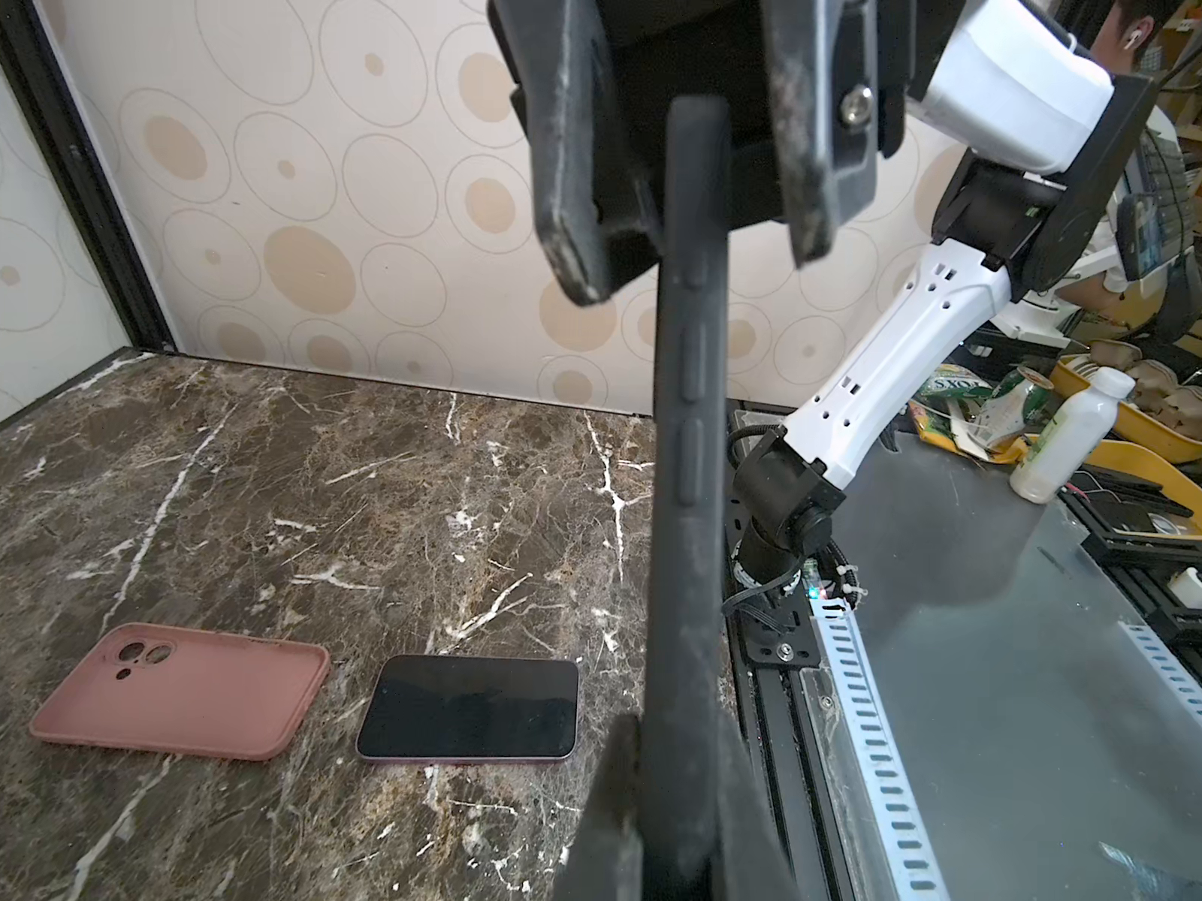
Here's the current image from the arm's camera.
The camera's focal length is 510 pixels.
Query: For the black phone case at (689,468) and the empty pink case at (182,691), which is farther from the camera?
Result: The empty pink case.
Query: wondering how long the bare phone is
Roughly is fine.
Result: 0.15 metres.
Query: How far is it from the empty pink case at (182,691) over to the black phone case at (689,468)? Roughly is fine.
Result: 0.47 metres.
